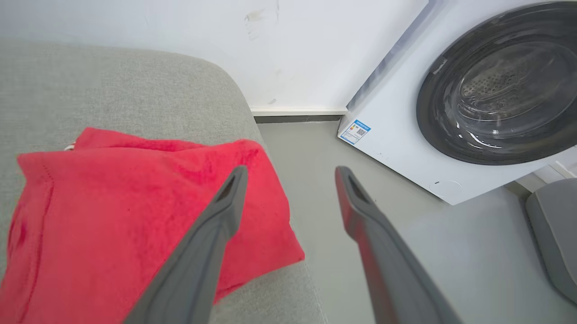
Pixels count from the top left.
Q: What's the range from the camera to pixel x=199, y=135, in meters?
A: 0.270
Q: What's the range from the camera to pixel x=210, y=188, in meters?
A: 0.194
Q: What's the range from the camera to pixel x=152, y=27, in meters?
A: 0.439
